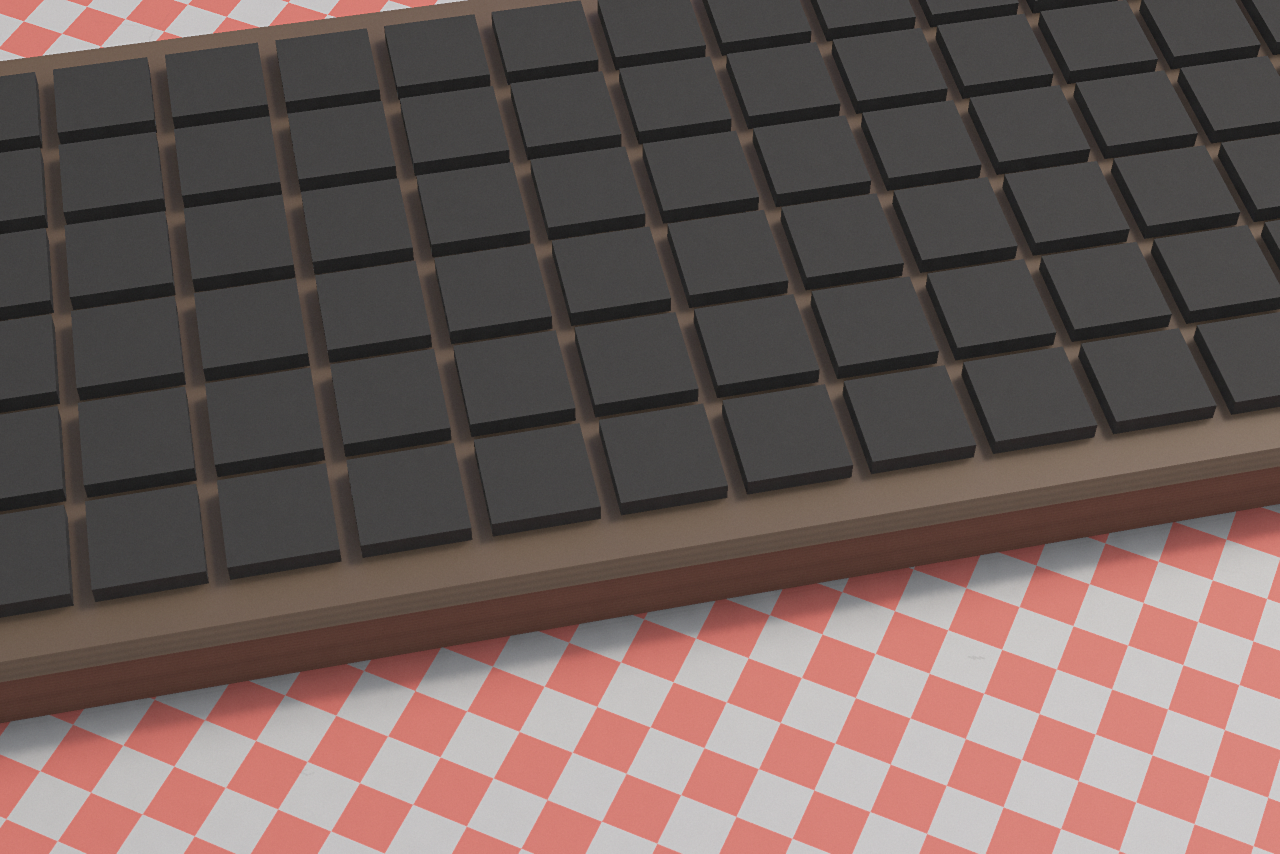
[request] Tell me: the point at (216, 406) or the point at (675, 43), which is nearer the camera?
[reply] the point at (216, 406)
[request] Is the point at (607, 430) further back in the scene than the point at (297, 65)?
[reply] no
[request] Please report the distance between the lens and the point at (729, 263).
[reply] 35.7 cm
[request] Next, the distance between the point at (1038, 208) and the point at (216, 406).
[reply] 13.6 cm
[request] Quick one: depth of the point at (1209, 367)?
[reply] 34.8 cm
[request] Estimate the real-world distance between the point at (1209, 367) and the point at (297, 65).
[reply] 16.1 cm
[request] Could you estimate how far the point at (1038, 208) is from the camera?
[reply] 36.6 cm
